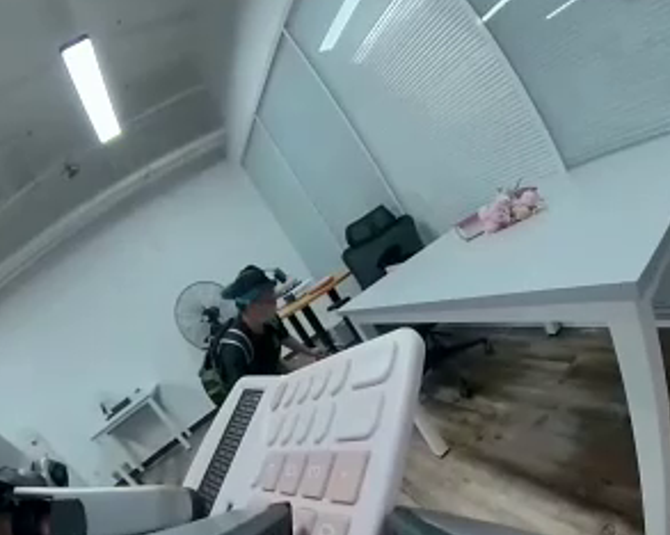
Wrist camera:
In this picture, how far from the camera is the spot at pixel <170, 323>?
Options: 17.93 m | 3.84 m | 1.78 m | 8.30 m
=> 3.84 m
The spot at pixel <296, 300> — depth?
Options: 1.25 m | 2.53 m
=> 2.53 m
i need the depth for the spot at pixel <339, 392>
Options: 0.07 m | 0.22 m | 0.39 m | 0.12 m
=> 0.12 m
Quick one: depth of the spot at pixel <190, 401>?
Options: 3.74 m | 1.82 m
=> 3.74 m
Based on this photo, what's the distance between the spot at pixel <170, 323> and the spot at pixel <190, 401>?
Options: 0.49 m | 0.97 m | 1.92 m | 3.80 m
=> 0.97 m
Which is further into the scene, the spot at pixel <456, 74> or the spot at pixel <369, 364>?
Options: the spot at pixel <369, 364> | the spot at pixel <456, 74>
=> the spot at pixel <456, 74>
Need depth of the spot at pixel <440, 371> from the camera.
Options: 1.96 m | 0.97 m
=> 1.96 m
